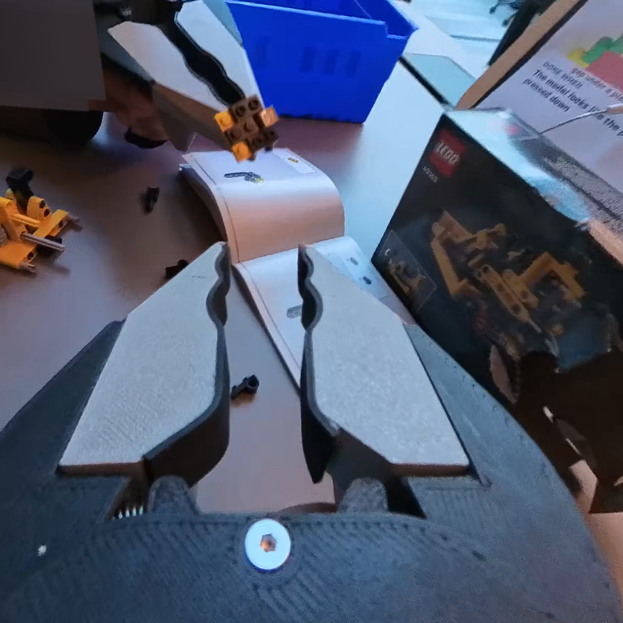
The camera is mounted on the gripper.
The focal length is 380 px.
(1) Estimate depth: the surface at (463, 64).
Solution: 0.622 m
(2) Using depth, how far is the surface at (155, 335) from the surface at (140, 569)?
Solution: 0.050 m
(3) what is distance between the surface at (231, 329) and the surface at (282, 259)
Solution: 0.070 m
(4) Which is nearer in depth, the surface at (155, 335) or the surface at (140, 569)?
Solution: The surface at (140, 569)
